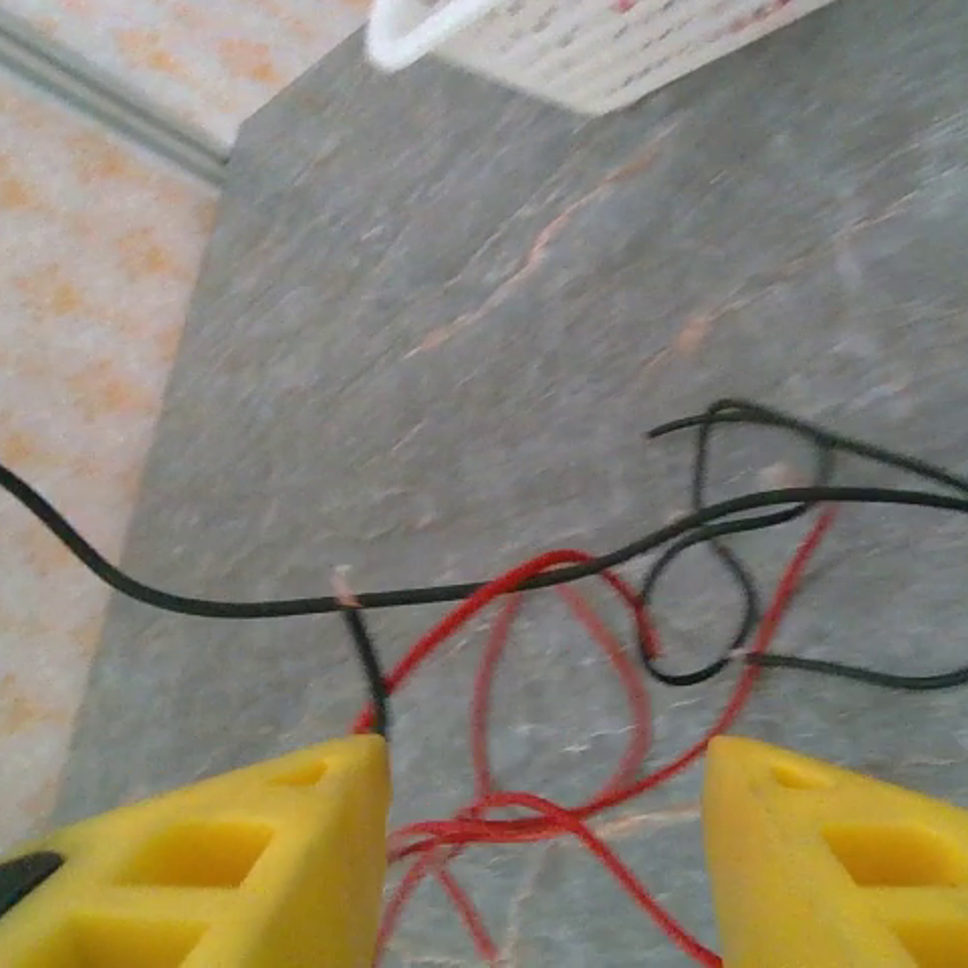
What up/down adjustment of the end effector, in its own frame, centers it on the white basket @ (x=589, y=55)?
8.7 centimetres up
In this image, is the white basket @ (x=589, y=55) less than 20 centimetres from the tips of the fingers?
no
